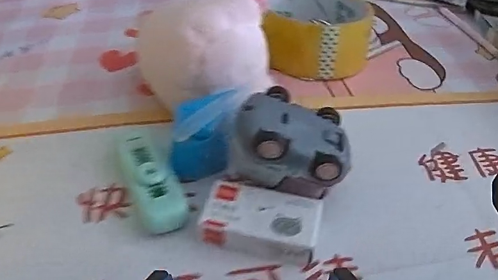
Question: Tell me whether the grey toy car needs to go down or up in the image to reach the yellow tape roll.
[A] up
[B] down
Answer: [A]

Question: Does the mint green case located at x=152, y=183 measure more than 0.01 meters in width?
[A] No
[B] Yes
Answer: [B]

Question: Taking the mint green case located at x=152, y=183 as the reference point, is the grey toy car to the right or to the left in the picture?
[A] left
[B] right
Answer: [B]

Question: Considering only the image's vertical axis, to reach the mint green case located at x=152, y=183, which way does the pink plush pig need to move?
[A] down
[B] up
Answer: [A]

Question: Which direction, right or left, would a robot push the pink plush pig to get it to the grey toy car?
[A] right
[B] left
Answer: [A]

